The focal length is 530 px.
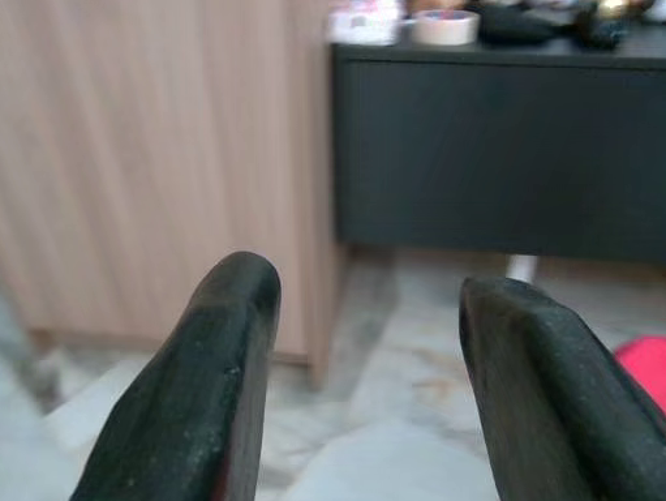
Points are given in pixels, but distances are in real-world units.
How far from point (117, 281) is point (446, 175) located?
575mm

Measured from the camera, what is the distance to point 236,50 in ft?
2.084

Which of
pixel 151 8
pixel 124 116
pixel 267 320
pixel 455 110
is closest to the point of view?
pixel 267 320

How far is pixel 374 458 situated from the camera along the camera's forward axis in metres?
0.862

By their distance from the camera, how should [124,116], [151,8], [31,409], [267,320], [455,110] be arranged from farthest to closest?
[31,409]
[455,110]
[124,116]
[151,8]
[267,320]

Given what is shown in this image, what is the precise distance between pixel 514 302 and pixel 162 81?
674mm

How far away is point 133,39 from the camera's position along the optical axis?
645 mm

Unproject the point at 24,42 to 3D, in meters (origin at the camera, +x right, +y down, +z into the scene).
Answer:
(-0.390, -0.262, 0.669)

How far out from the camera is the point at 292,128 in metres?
0.686

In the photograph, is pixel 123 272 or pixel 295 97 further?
pixel 123 272

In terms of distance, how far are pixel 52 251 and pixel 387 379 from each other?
627 mm

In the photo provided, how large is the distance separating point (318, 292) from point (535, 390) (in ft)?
2.633

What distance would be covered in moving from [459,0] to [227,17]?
0.482 metres

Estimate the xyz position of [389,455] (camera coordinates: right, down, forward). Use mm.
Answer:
(92, 336, 867)

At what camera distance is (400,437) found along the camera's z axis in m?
0.894

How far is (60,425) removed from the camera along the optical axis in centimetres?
91.1

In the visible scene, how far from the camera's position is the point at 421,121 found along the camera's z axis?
2.740 ft

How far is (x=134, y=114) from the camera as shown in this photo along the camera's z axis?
0.706 metres

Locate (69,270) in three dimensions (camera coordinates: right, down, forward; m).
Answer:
(-0.443, 0.034, 0.892)

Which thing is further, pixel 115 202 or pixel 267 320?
pixel 115 202

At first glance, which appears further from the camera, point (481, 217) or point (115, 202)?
point (481, 217)

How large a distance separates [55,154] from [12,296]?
0.336 metres

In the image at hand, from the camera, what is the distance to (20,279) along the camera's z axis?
0.920 m
